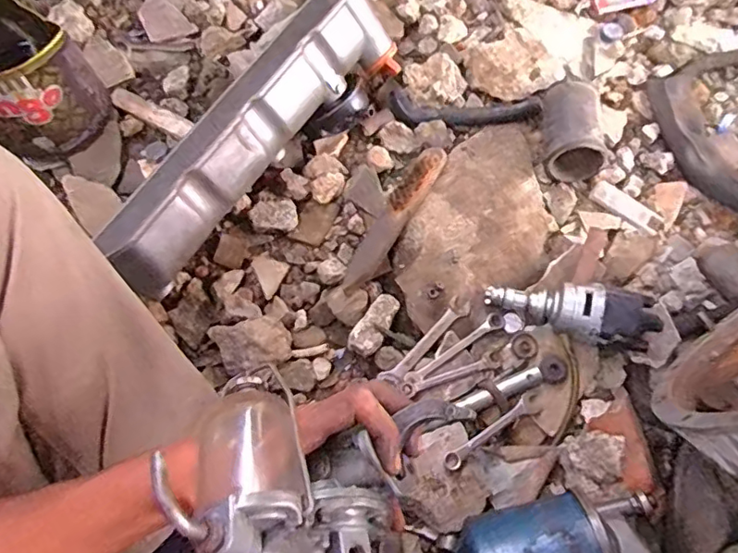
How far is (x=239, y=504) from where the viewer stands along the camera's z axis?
239 mm

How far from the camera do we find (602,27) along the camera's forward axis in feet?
2.791

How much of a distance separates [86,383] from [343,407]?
221 mm

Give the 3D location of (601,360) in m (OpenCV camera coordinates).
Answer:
(0.288, 0.104, 0.679)

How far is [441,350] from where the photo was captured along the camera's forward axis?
0.672 m

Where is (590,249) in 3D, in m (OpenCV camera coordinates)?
(0.282, -0.035, 0.699)

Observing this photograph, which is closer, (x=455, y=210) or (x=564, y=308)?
(x=564, y=308)

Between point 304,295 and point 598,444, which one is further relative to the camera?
point 304,295

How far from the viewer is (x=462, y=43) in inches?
32.76

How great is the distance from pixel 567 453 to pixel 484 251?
0.860 ft

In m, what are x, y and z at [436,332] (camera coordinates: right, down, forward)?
(0.083, 0.069, 0.678)

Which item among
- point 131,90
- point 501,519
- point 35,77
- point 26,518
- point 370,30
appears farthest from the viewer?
point 131,90

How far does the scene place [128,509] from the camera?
32.6cm

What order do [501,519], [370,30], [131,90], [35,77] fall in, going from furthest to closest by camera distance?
[131,90], [370,30], [35,77], [501,519]

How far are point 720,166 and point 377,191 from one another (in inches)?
18.06

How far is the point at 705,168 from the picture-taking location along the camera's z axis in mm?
742

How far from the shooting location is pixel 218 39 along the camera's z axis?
31.77 inches

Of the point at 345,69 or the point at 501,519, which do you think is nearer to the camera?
the point at 501,519

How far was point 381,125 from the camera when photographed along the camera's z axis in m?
0.769

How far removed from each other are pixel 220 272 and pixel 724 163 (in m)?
0.682

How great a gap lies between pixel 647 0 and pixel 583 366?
1.929 feet

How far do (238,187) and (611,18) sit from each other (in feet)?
2.104

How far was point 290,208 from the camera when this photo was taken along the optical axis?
2.350 ft
